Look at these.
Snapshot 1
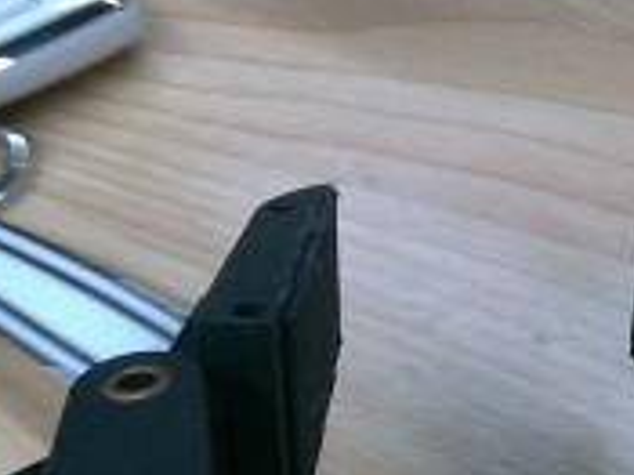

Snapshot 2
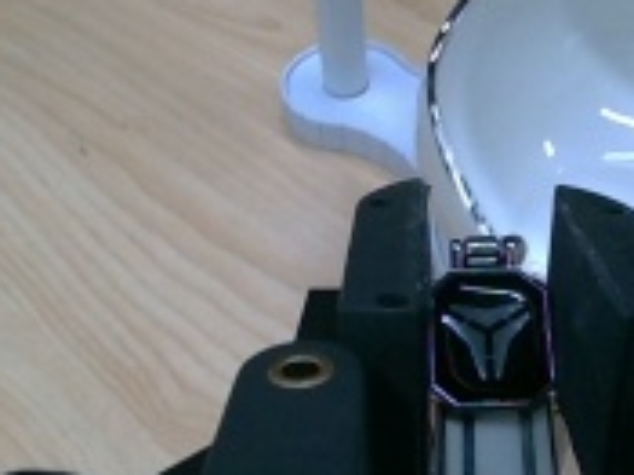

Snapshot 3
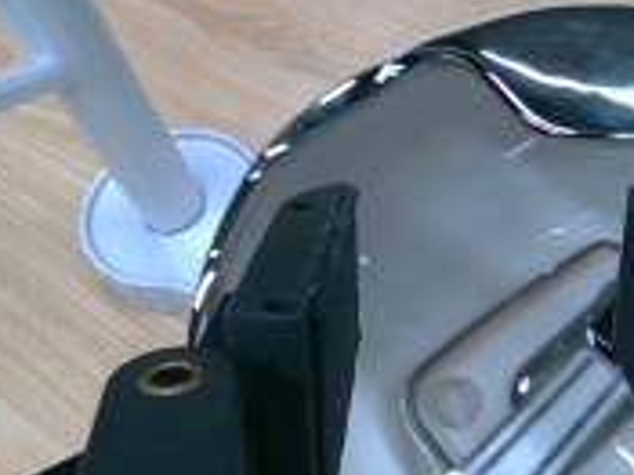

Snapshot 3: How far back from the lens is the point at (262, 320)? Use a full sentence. The camera sees the point at (262, 320) at a depth of 3.0 inches.
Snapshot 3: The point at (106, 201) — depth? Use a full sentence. The distance from the camera to the point at (106, 201) comes out to 10.1 inches.
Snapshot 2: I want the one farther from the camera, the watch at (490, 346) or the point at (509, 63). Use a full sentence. Between the watch at (490, 346) and the point at (509, 63), the greater distance from the camera belongs to the point at (509, 63).
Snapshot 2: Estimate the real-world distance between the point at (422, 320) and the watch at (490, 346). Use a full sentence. From the point at (422, 320) to the watch at (490, 346) it is 0.8 inches.
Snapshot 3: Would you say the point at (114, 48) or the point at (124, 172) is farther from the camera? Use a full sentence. From the camera's viewpoint, the farther of the point at (114, 48) and the point at (124, 172) is the point at (124, 172).
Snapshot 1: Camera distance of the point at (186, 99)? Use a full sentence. As far as I can tell, the point at (186, 99) is 7.0 inches from the camera.
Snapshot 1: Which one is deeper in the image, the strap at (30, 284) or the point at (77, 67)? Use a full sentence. Looking at the point at (77, 67) and the strap at (30, 284), the one further back is the point at (77, 67).
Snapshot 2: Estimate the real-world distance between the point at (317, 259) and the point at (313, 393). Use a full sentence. From the point at (317, 259) to the point at (313, 393) it is 9.4 inches.
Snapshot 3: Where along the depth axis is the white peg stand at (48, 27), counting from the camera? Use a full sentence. In camera coordinates, the white peg stand at (48, 27) has a depth of 7.0 inches.
